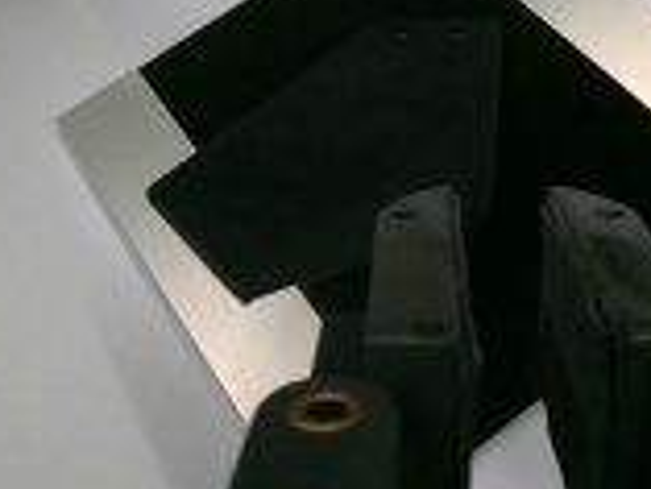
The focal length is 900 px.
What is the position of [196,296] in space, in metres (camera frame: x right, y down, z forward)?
(-0.032, 0.013, 0.238)

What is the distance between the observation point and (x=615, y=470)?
0.234 ft

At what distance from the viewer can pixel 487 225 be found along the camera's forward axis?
8.90 inches

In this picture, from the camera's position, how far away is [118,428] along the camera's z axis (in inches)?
8.92

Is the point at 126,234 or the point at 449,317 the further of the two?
the point at 126,234

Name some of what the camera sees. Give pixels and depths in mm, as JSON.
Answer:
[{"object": "plate", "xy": [619, 47], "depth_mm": 241}]

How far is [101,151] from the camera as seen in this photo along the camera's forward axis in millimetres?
269

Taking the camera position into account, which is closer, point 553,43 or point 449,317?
point 449,317

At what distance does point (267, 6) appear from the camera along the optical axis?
11.08 inches

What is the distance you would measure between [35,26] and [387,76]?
12.9 centimetres

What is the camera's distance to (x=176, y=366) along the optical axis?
0.231 metres

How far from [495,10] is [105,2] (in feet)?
0.426

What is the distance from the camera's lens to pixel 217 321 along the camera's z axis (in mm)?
233

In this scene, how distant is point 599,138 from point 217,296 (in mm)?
107

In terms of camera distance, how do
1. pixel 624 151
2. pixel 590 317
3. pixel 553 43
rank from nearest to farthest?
pixel 590 317 < pixel 624 151 < pixel 553 43

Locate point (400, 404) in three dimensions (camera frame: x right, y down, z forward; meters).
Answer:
(0.007, 0.014, 0.077)

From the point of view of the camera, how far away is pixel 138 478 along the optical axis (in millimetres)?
219

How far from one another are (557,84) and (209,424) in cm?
12.7
